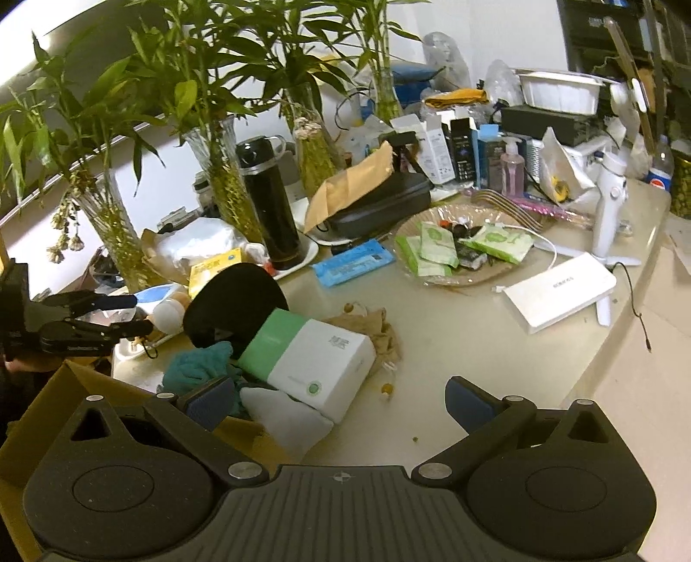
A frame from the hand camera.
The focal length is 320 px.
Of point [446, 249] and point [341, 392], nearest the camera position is point [341, 392].
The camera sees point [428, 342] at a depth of fifteen inches.
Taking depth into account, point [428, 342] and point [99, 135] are twenty-six inches apart.
